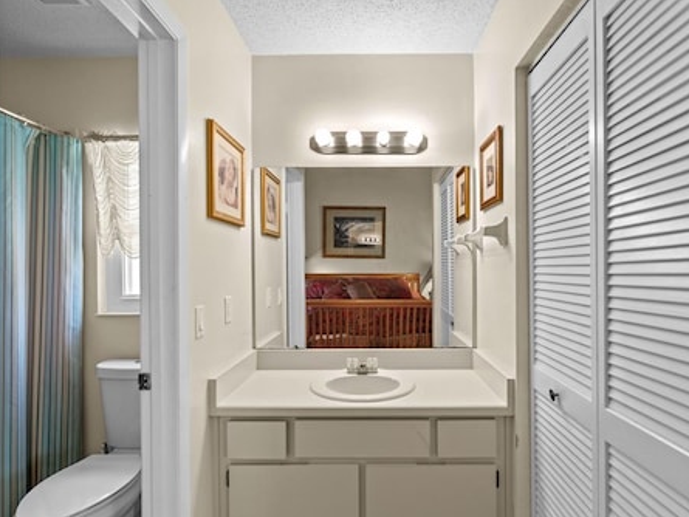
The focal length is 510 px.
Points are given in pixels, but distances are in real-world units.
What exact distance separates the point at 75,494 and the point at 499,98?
7.48 ft

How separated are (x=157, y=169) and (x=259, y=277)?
1024 mm

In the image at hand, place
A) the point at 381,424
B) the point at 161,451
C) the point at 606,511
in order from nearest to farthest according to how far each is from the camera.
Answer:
the point at 606,511 → the point at 161,451 → the point at 381,424

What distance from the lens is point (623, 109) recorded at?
115 centimetres

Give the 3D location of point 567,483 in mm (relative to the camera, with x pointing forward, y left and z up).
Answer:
(1527, -676, -681)

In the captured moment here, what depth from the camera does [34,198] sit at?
2.48 meters

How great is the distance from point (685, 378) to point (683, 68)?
1.89ft

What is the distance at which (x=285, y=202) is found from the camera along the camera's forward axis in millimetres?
2644

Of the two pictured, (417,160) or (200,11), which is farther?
(417,160)

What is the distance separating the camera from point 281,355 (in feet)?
8.52

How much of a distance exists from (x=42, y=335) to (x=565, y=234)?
233cm

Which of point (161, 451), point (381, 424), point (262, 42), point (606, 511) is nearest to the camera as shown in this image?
point (606, 511)

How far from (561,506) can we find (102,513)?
5.28 ft

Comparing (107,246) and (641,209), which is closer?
(641,209)

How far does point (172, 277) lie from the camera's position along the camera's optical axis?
5.37 feet

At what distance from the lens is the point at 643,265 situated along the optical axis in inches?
42.2

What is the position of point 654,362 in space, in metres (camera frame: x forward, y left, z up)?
(1.03, -0.64, -0.21)

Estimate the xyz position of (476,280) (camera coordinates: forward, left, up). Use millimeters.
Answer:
(2444, -637, -108)

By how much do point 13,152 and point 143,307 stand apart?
1.25 meters

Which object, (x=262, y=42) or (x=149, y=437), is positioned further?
(x=262, y=42)

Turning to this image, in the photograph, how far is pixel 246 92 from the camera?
2532 millimetres

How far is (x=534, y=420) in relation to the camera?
1849mm

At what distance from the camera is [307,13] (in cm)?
214
